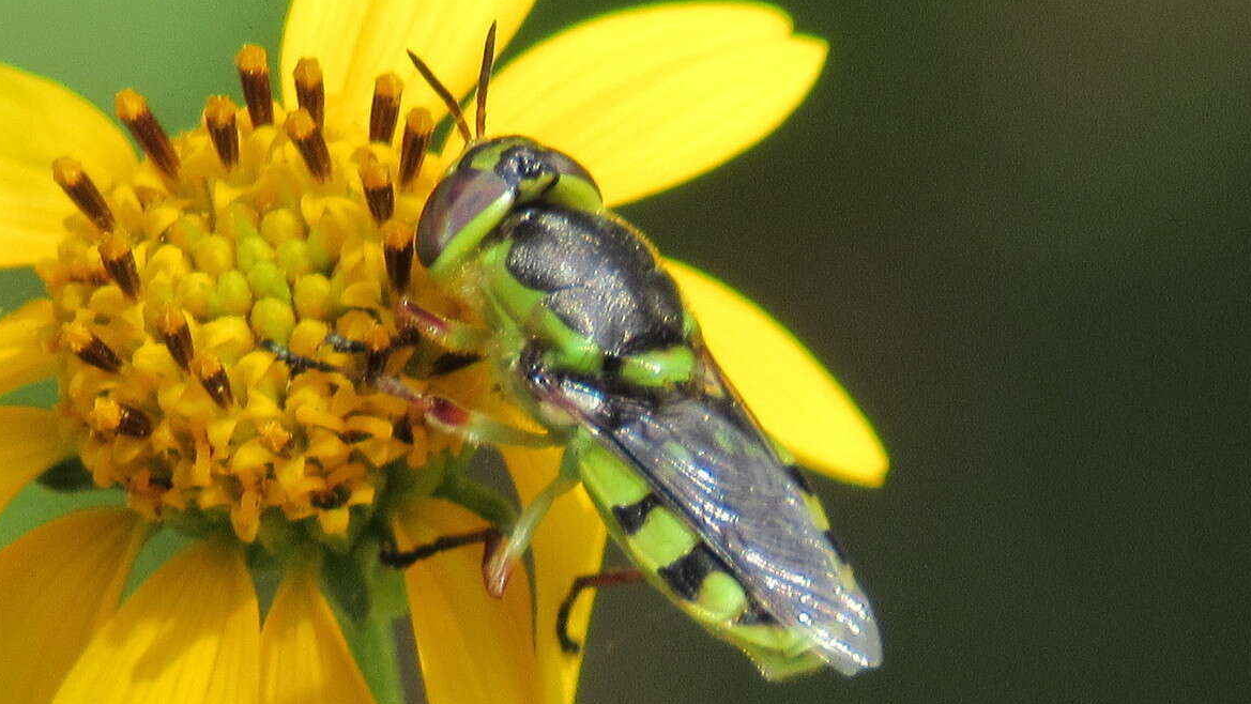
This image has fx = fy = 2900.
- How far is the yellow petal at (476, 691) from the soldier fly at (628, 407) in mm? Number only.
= 5
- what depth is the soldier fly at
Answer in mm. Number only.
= 47
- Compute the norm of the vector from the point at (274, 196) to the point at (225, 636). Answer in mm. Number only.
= 8
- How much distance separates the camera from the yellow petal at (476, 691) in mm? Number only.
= 45
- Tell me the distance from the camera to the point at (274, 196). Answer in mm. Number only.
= 49
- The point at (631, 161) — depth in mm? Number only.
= 51
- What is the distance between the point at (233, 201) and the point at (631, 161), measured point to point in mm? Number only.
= 7
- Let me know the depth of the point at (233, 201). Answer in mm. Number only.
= 49
